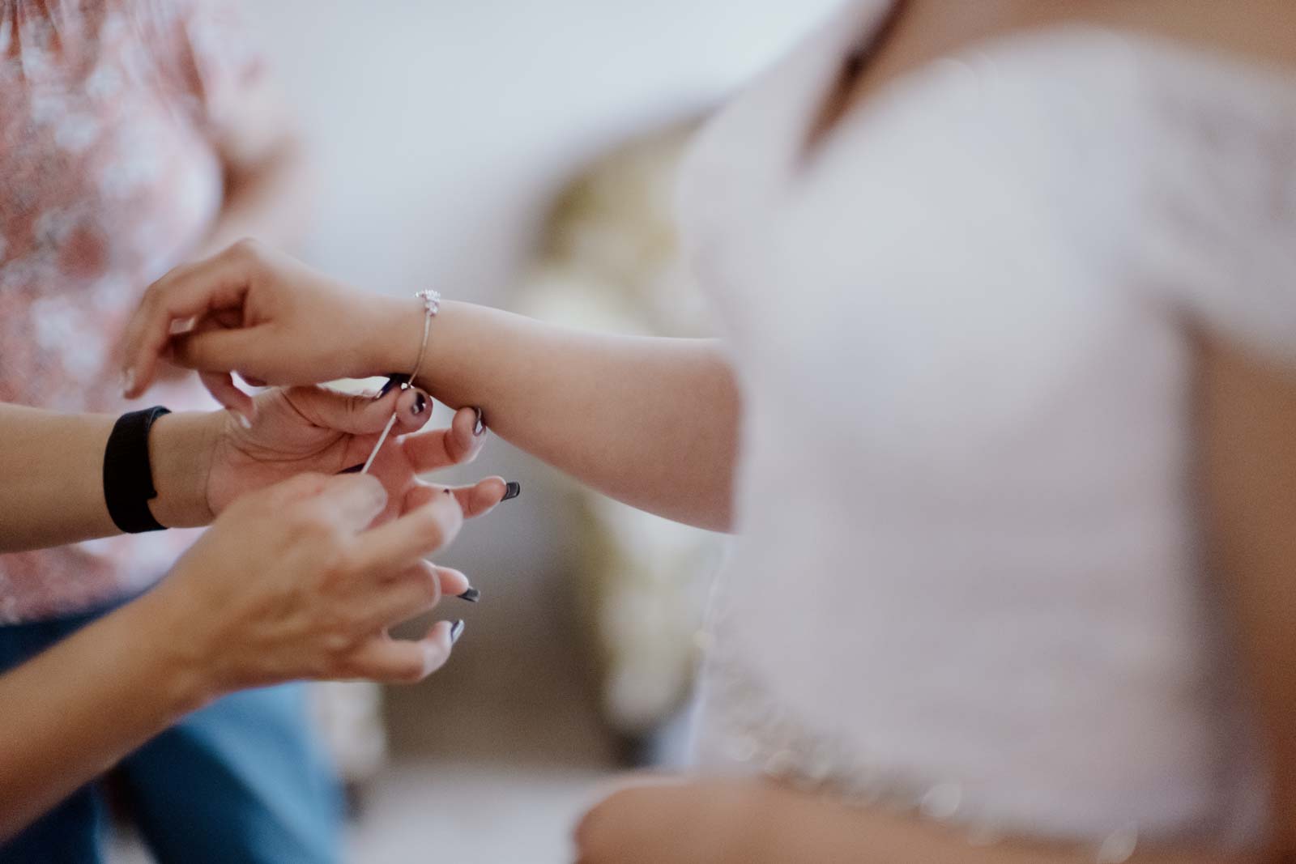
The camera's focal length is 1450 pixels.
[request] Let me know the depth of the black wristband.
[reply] 26 in
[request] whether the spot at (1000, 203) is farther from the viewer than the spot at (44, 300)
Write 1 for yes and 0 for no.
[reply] 0
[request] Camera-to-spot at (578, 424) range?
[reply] 25 in
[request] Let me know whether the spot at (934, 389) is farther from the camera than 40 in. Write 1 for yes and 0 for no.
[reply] 0
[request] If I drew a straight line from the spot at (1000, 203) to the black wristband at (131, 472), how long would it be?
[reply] 16 in
